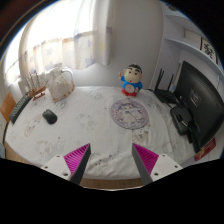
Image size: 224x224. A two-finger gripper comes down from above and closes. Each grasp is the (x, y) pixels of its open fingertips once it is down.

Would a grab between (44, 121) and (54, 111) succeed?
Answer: Yes

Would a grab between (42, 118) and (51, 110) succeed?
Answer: Yes

